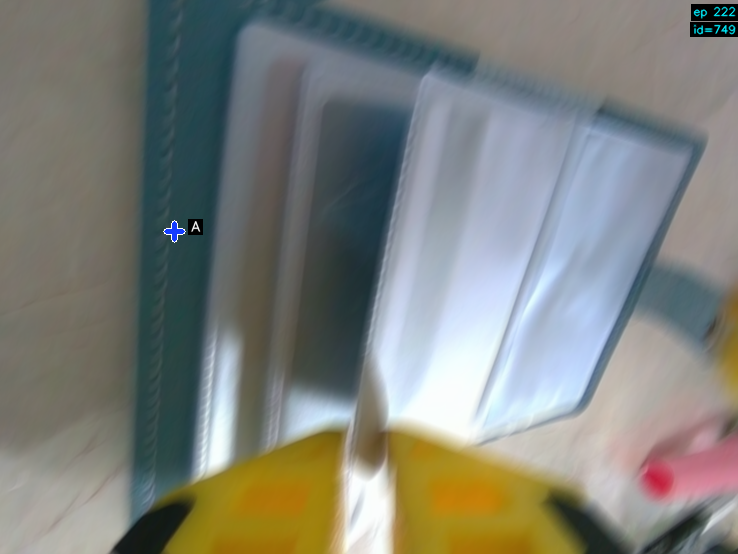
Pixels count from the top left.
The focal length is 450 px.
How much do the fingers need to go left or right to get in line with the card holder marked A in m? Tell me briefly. 0.032 m to the left or so.
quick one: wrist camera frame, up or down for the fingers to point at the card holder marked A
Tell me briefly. Shift up, then it points at the card holder marked A.
